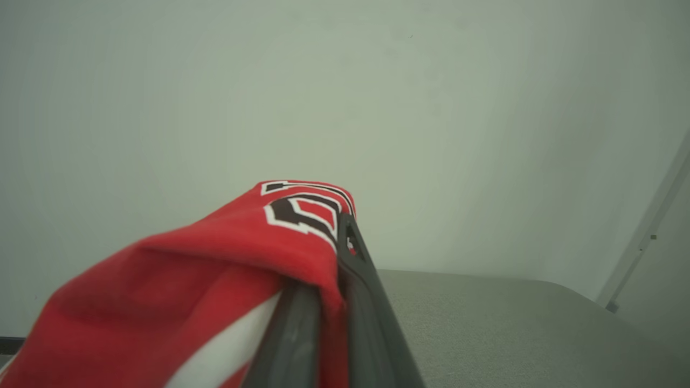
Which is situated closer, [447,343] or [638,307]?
[447,343]

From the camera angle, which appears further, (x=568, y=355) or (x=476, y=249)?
(x=476, y=249)

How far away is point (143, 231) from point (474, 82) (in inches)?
30.08

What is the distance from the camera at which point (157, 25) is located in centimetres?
42.9

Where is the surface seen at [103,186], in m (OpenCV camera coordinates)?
(-0.466, -0.056, 0.497)

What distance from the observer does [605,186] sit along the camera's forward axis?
0.72 m

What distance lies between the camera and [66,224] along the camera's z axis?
505 mm

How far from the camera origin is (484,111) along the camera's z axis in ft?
1.93

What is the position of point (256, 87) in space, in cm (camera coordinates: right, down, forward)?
(-16.5, -24.1, 49.6)

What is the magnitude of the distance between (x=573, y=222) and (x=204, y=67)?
39.57 inches

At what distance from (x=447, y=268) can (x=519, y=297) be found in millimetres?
180

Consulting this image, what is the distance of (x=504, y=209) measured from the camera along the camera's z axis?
0.69 metres

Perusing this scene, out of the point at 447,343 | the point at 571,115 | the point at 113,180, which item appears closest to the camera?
the point at 447,343

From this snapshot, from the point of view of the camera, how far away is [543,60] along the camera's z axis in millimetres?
554

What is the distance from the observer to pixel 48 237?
0.51 metres

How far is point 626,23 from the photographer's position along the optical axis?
0.55 m

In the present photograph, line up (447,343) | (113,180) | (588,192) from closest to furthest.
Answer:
(447,343), (113,180), (588,192)

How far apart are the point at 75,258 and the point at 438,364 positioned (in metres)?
0.73

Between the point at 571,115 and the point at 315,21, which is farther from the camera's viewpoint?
the point at 571,115

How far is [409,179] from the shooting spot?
622 millimetres

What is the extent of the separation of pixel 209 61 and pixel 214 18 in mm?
71

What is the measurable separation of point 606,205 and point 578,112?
0.32 metres

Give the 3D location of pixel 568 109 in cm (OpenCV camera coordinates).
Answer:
(52.8, -25.0, 60.3)
